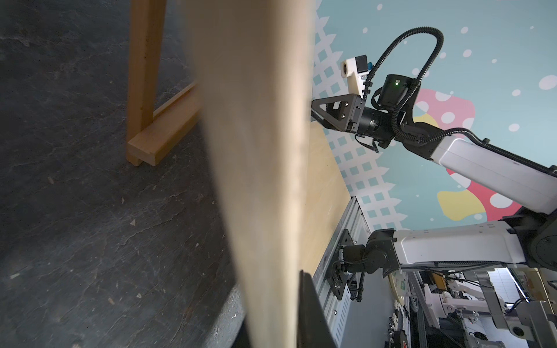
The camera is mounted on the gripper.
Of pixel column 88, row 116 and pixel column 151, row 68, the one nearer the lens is pixel column 151, row 68.
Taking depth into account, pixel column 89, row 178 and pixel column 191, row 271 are 13.8 centimetres apart.
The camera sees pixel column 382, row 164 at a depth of 70.2 centimetres.
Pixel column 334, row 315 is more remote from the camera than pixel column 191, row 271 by 18.3 centimetres.
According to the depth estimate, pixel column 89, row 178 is 18.3 centimetres from the camera.
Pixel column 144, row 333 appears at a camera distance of 18.2 centimetres.
